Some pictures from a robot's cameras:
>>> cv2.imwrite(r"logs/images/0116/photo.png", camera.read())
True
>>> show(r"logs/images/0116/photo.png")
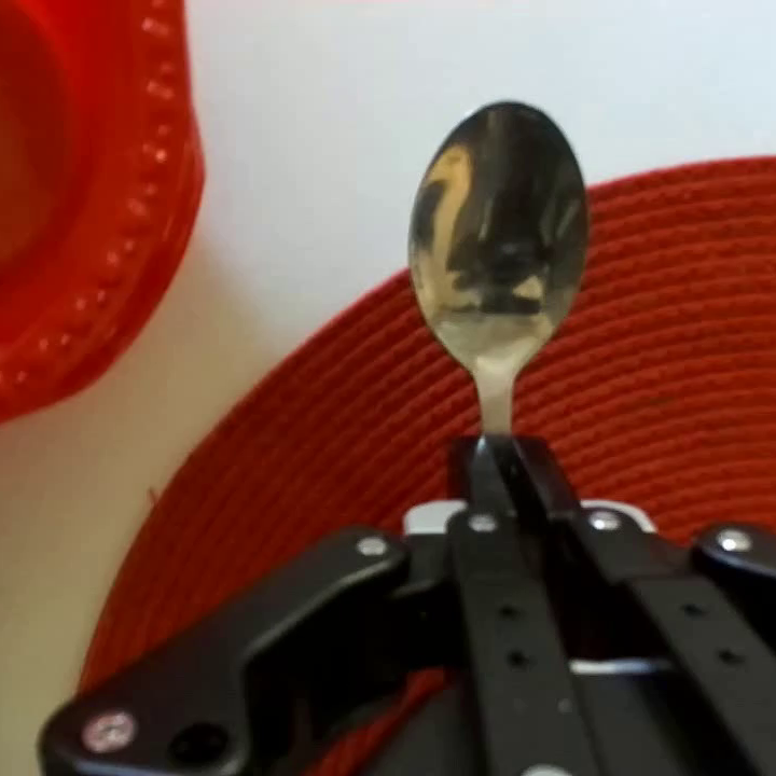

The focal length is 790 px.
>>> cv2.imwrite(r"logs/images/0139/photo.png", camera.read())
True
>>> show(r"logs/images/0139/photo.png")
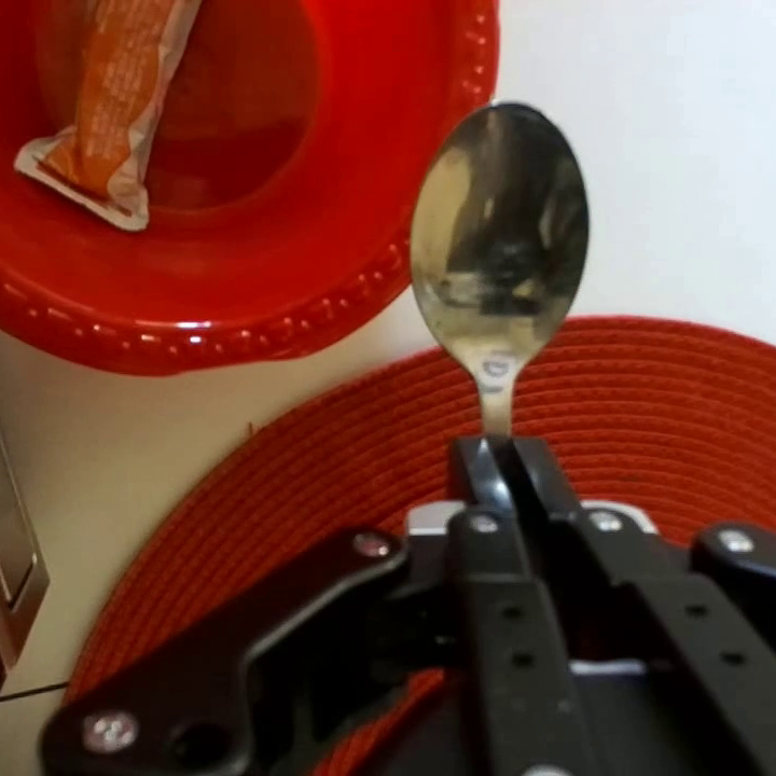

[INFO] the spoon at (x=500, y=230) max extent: 54 millimeters
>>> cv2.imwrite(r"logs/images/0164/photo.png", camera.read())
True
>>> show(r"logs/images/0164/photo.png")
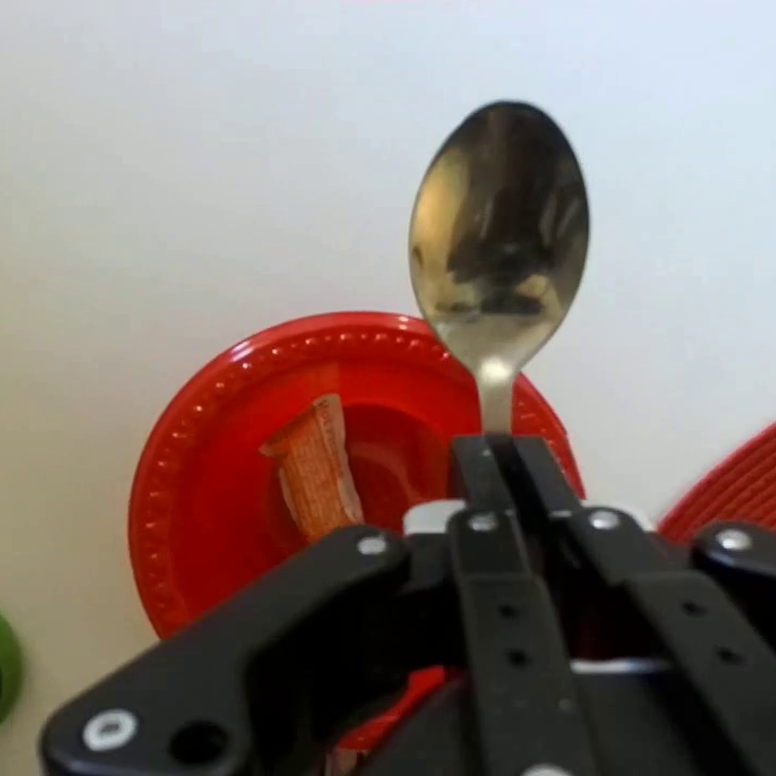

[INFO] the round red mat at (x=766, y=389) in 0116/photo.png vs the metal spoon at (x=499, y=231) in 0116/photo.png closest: the metal spoon
